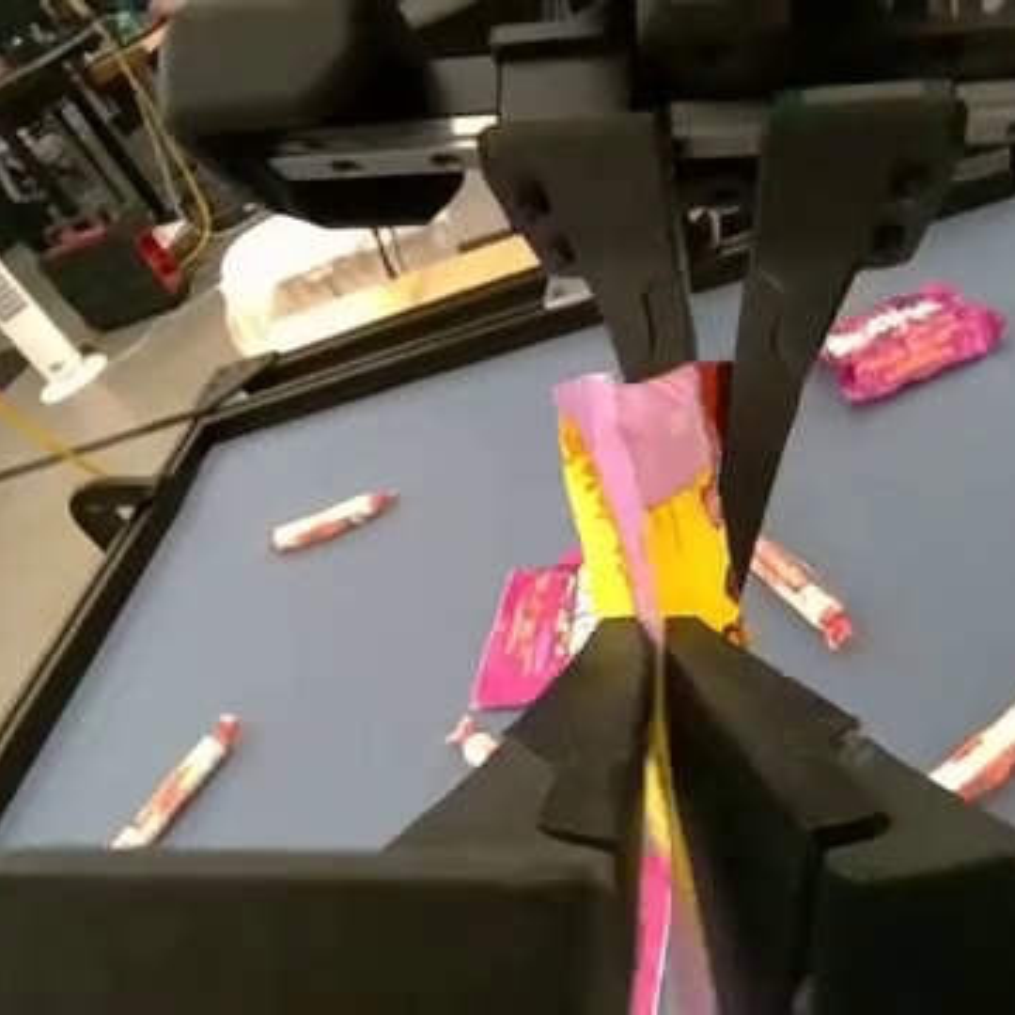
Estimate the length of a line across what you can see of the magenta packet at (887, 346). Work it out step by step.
Actual size ≈ 7.6 cm
Opposite edges: (836, 369), (981, 307)
Apparent size = √((981 − 836)² + (369 − 307)²) = 158 px
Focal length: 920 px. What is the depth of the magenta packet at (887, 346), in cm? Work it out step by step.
Depth = focal length × actual size ÷ apparent size = 920 × 7.6 ÷ 158 = 44.3 cm
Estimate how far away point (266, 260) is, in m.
1.789
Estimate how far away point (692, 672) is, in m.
0.091
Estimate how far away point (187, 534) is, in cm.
60.2
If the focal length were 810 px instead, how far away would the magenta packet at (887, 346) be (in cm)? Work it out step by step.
Depth = focal length × actual size ÷ apparent size = 810 × 7.6 ÷ 158 = 39.0 cm
